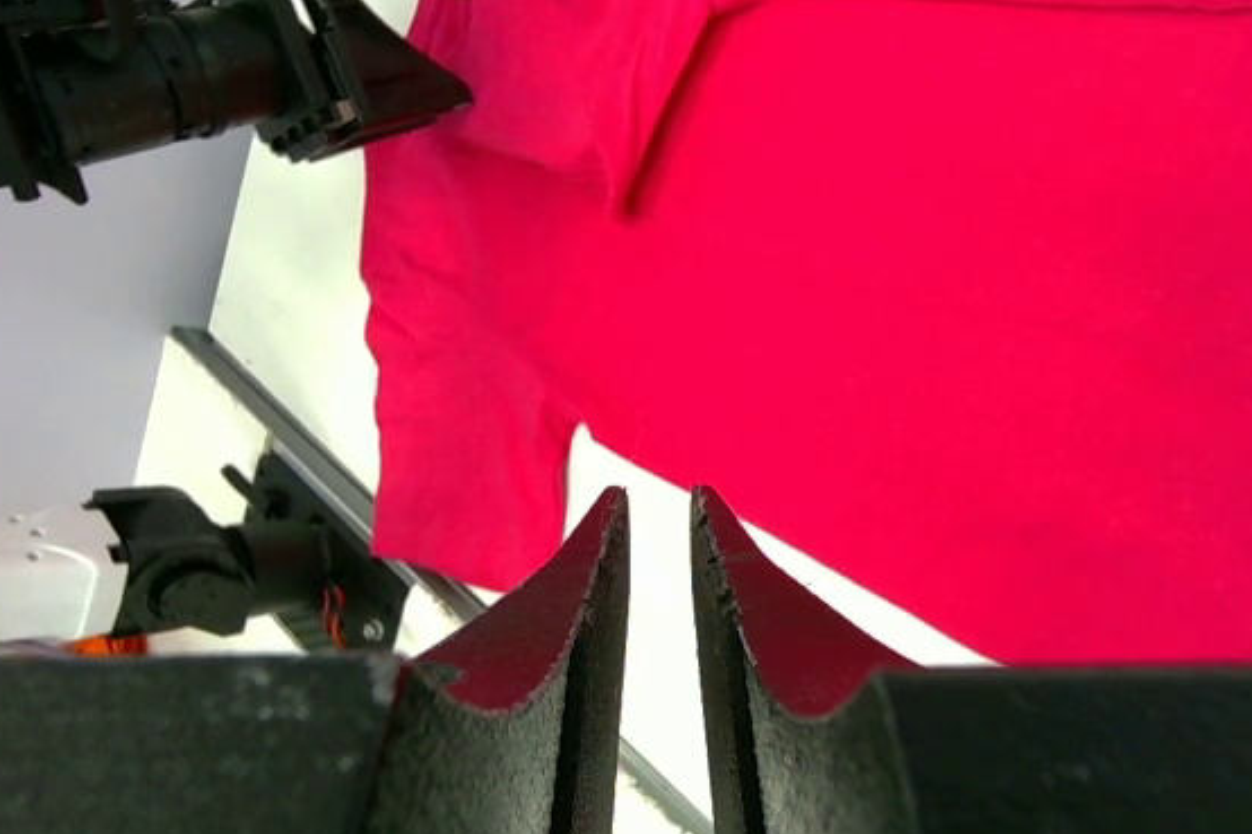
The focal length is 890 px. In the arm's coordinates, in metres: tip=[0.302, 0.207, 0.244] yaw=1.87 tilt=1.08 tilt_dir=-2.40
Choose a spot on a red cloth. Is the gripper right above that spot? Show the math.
Red cloth: pixel (907, 172)
Spot straight below the gripper: (1060, 441)
Offset right in the picture ≈ -0.057 m
Offset up in the picture ≈ 0.110 m
Picture right, in the arm's axes = (cos(yaw), sin(yaw)) = (cos(1.87), sin(1.87)) = (-0.295, 0.956)
Picture up, in the arm's axes = (-sin(yaw), cos(yaw)) = (-0.956, -0.295)
Move = offset right × picture right + offset up × picture up = -0.057 × (-0.295, 0.956) + 0.110 × (-0.956, -0.295) = (-0.088, -0.087) m
Goal = tip + move = (0.302, 0.207) + (-0.088, -0.087) = (0.214, 0.120) m
Length of the move = √((-0.088)² + (-0.087)²) = 0.124 m
Lined up (within 0.02 m)? 0.124 ≥ 0.02, so no
